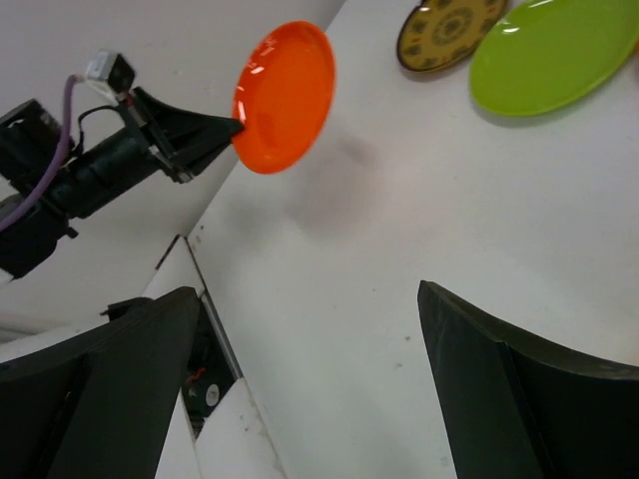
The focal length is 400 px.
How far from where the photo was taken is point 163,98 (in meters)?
0.692

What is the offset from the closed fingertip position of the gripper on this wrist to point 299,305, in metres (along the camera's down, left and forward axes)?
(0.062, 0.023, 0.357)

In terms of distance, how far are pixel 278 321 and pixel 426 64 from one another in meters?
0.381

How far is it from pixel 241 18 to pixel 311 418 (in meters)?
0.657

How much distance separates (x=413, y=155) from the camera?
1.518ft

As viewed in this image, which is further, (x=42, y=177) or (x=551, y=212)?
(x=42, y=177)

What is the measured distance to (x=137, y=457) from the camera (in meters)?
0.100

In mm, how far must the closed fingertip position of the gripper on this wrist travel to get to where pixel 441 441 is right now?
254

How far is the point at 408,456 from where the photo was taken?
340 mm

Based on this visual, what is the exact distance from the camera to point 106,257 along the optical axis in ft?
2.563

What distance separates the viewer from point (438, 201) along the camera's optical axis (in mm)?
415

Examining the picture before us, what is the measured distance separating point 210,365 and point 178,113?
36.2 cm

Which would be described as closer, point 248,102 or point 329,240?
point 248,102

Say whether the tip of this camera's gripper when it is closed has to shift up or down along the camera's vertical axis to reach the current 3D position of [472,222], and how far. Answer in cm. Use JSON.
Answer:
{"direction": "up", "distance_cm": 3.9}

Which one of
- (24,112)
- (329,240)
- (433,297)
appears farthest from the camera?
(329,240)

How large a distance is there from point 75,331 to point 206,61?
56.6 centimetres

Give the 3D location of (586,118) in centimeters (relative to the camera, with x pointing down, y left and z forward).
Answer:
(-10.8, -23.1, 33.9)

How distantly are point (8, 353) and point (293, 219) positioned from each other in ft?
1.687

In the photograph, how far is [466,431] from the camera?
10.2 centimetres

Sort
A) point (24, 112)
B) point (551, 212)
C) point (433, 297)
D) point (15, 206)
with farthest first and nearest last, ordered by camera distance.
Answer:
point (15, 206)
point (24, 112)
point (551, 212)
point (433, 297)

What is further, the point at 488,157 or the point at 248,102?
the point at 248,102

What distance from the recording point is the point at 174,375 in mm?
124

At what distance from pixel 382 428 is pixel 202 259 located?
0.477 meters

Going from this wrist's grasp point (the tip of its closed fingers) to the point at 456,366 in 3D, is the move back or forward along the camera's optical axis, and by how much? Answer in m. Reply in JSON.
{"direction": "back", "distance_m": 0.041}

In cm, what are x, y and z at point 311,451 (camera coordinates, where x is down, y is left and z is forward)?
(22.0, 1.1, 41.2)

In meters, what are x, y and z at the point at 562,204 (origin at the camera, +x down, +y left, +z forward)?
(-0.032, -0.202, 0.328)

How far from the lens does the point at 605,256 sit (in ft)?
0.961
